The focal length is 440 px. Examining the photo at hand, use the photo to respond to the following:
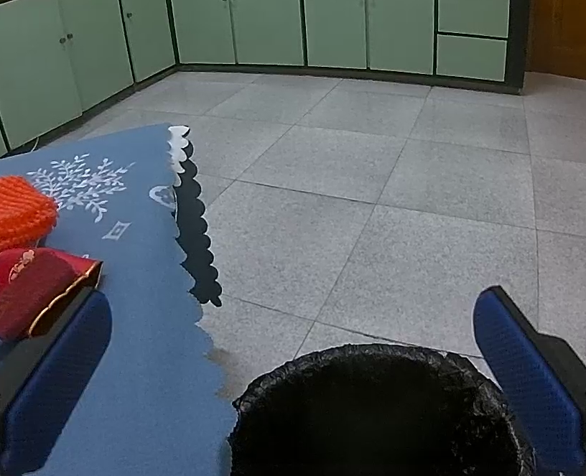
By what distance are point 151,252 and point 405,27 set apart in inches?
79.32

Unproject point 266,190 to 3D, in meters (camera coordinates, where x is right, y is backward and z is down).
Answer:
(-0.086, -1.402, -0.151)

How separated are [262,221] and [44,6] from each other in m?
1.534

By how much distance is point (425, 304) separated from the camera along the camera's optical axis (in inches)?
37.69

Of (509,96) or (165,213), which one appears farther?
(509,96)

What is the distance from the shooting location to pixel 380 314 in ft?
3.126

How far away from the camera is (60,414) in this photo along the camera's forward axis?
81 mm

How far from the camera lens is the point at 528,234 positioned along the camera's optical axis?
1105mm

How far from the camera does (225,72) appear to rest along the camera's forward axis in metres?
2.522

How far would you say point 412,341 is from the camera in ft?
2.893

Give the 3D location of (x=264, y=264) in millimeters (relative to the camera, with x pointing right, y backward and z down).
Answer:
(-72, -1121, 68)

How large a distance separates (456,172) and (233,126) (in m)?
0.957

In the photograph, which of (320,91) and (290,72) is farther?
(290,72)

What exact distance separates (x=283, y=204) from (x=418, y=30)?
1.269 meters

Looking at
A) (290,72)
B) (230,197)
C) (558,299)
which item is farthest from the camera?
(290,72)

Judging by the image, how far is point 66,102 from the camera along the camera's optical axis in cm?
193.3

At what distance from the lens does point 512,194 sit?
1262mm
